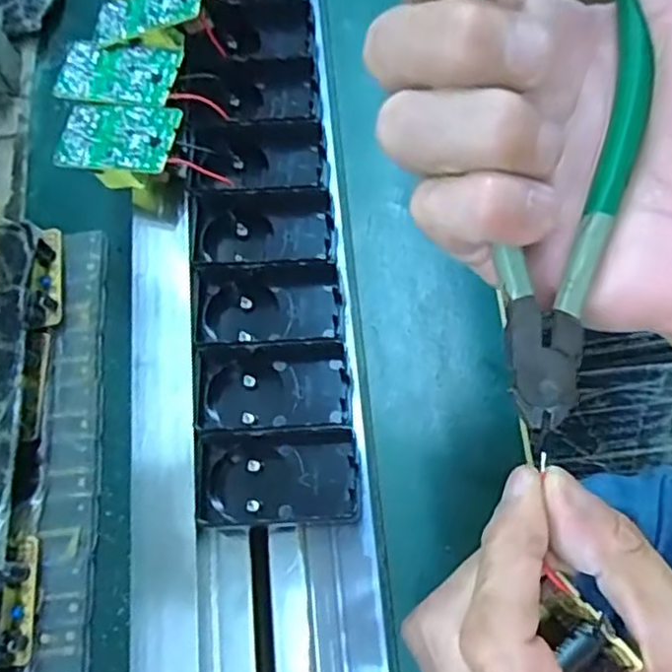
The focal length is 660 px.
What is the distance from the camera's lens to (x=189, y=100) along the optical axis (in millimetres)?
382

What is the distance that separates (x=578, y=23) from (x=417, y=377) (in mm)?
217

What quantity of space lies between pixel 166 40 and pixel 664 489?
441 millimetres

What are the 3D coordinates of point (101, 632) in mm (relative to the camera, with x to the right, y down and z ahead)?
(-122, 157, 344)

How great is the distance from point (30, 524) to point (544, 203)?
0.31m

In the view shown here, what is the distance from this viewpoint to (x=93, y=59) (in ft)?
1.28

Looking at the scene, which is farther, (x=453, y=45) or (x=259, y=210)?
(x=259, y=210)

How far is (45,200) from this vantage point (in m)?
0.47

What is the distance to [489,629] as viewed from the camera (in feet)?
0.51

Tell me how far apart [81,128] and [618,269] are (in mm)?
292

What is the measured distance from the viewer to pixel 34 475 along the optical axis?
1.225 feet

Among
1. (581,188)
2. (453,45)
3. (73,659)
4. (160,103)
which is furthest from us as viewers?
(160,103)

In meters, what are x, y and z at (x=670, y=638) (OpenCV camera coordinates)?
(0.094, 0.084, 0.164)

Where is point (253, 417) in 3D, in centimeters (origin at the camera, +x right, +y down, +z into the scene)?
(-3.8, 4.1, 32.3)

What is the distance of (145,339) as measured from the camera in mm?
340

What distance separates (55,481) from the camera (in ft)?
1.22

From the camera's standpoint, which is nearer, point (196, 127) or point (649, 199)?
point (649, 199)

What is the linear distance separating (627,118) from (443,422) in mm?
217

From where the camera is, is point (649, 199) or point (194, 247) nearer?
point (649, 199)

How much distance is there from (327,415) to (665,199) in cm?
17.3

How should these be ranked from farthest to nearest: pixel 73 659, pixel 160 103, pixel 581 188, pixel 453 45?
pixel 160 103, pixel 73 659, pixel 581 188, pixel 453 45

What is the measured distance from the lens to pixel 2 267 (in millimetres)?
395

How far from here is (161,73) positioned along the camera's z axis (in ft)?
1.23
